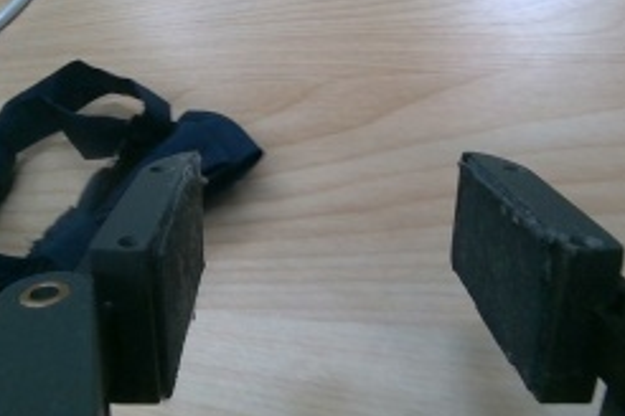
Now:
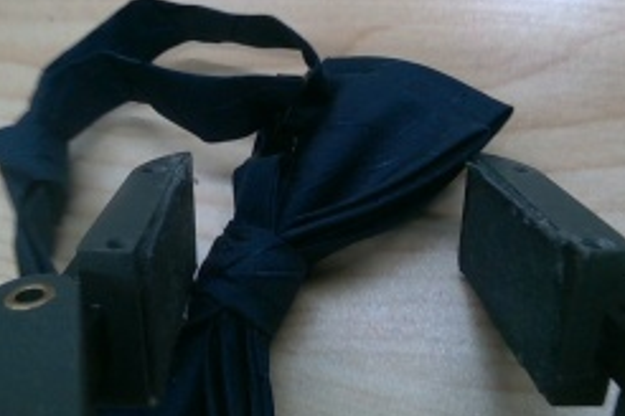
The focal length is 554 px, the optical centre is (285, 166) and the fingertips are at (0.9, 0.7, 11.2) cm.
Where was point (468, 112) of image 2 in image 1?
[227, 147]
